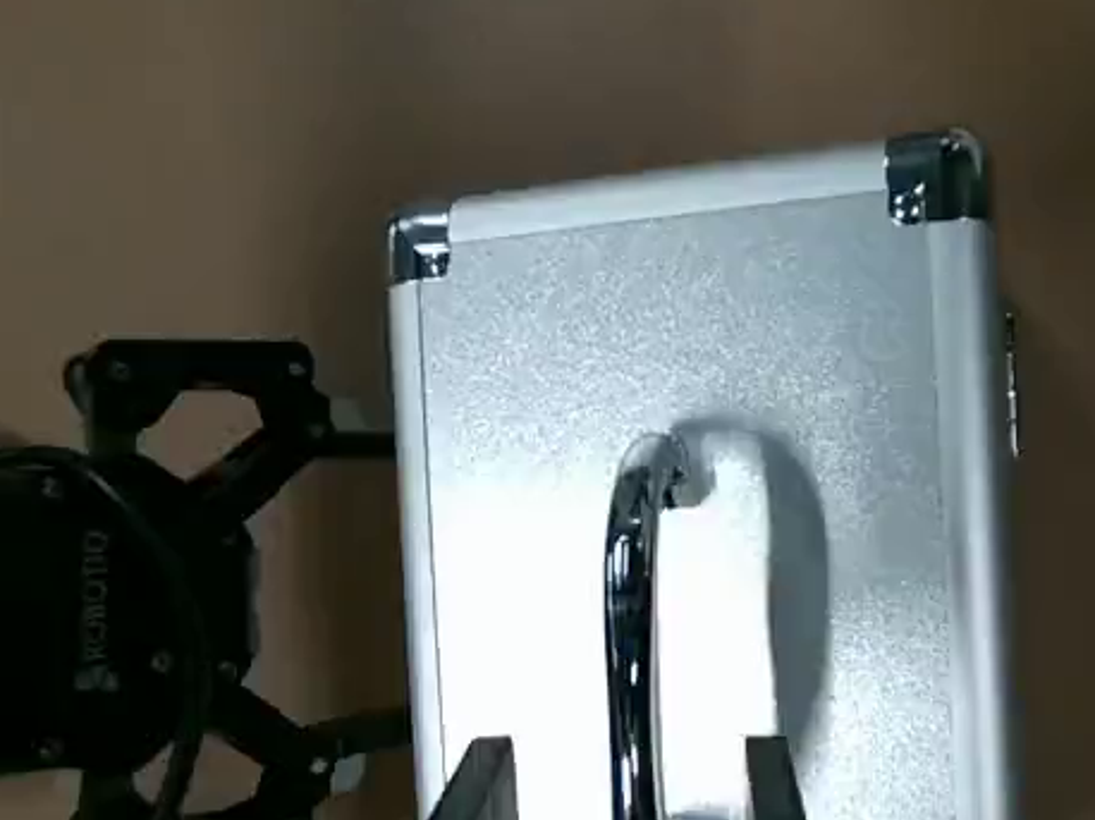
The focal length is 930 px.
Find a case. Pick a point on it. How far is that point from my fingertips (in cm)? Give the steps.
Where the fingertips would meet: at (633, 775), depth ≈ 15.6 cm
Case: at (737, 364), depth ≈ 21.9 cm
Forward = object depth − fingertip depth = 21.9 − 15.6 = 6.3 cm
Right of the fingertips ≈ 2.1 cm
Down from the fingertips ≈ -7.5 cm
Distance = √(forward² + right² + down²) = √(6.3² + 2.1² + (-7.5)²) = 10.0 cm
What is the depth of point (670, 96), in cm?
38.5
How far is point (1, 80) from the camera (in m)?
0.493
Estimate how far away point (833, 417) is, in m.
0.214
